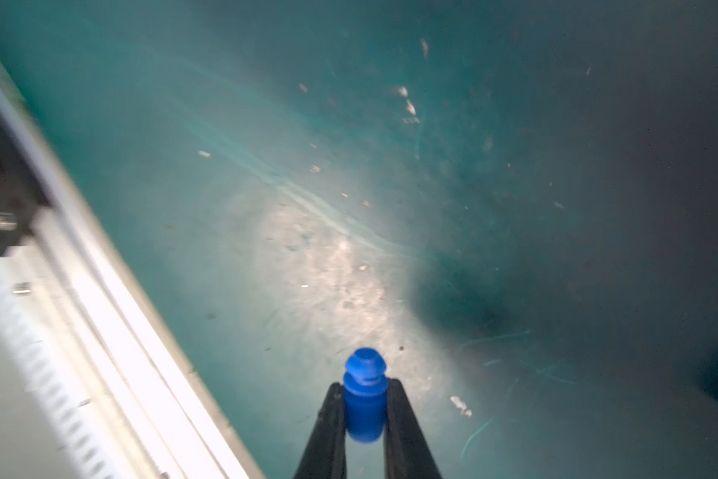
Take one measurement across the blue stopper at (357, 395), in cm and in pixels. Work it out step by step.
Actual span: about 1.3 cm
Edges: (343, 395), (385, 395)
Apparent span = 385 - 343 = 42 px
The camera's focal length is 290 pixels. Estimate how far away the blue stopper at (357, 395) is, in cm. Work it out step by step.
Depth = focal length * actual span / apparent span = 290 * 1.3 / 42 = 9.0 cm
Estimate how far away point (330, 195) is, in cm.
14.9
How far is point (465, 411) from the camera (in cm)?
13.8
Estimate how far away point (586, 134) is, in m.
0.119
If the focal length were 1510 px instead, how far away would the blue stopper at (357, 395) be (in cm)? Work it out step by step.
Depth = focal length * actual span / apparent span = 1510 * 1.3 / 42 = 46.7 cm
